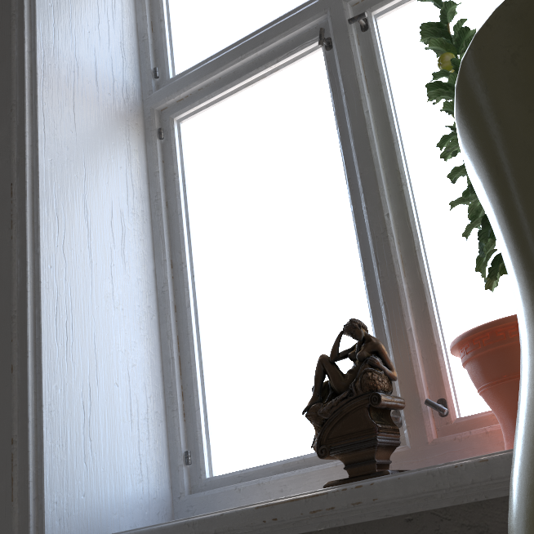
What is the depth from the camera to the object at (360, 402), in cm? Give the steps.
Opposite edges: (348, 321), (389, 474)
Actual size parallel to the image plane ~ 32.1 cm
Size in the image = sqrt((389 - 348)**2 + (474 - 321)**2) = 158 px
Focal length ~ 720 px
Depth = focal length * actual size / size in the image = 720 * 32.1 / 158 = 146.3 cm
